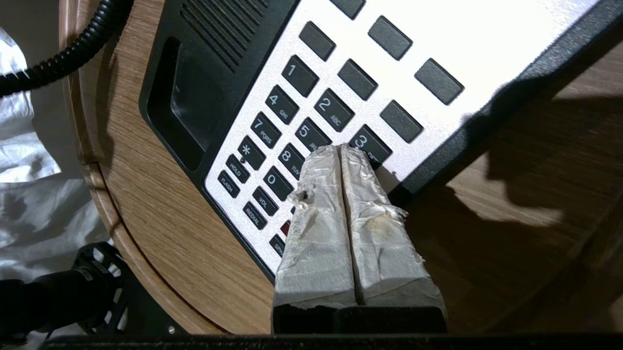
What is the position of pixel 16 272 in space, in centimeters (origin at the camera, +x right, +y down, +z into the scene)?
(-54.5, 17.9, 57.2)

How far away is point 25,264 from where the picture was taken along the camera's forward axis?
0.581 meters

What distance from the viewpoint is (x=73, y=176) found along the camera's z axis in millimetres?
618

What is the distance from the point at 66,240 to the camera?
636 millimetres

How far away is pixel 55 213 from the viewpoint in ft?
1.989

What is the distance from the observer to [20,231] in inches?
22.24

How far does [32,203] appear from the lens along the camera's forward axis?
56.7 cm

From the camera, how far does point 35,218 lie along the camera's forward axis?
0.579 meters

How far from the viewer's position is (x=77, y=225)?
643mm

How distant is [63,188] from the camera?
1.990ft
